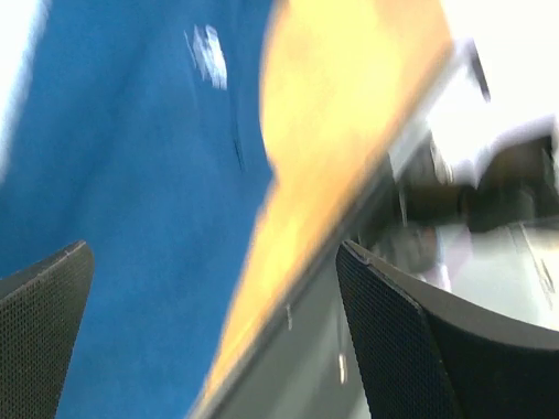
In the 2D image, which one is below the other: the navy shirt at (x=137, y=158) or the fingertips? the fingertips
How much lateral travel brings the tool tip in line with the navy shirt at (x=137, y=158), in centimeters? left: 4.5 cm
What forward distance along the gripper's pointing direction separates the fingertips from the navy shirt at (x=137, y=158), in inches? 3.5 in
